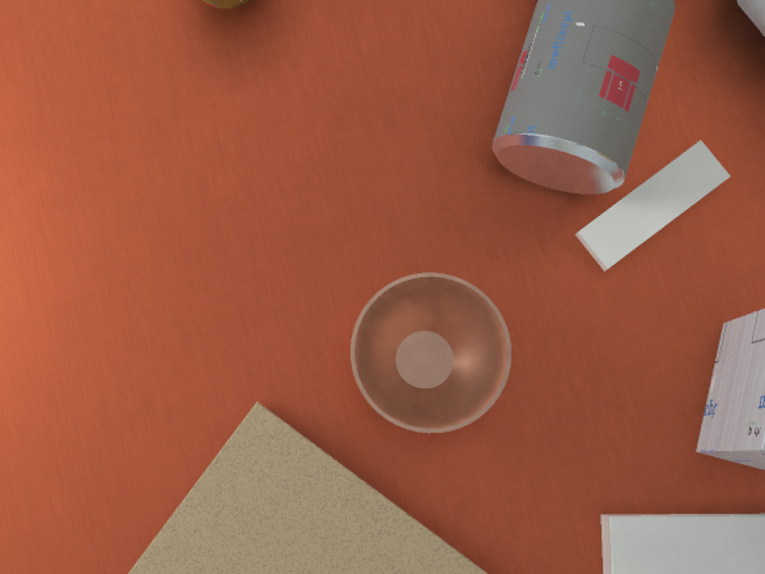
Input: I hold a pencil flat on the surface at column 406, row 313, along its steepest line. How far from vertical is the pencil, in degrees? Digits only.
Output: 41
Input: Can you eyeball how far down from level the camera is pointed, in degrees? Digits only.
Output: 80
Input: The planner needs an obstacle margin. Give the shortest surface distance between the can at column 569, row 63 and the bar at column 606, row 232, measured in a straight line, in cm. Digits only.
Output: 1.4
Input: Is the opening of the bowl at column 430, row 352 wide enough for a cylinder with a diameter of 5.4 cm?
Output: Yes
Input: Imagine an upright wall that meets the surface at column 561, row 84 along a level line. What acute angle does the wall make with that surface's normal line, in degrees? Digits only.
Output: 22
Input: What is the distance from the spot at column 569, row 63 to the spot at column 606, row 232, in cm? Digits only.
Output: 10.4
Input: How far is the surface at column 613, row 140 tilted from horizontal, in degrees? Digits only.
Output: 35
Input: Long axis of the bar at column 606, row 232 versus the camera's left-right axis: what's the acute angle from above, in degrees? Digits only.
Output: 37
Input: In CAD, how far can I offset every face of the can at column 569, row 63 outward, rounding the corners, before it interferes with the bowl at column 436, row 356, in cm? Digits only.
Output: 7.5
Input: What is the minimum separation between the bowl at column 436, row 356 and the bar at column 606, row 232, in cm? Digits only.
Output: 7.8
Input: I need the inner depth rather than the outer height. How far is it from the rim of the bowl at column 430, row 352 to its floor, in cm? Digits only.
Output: 4.2
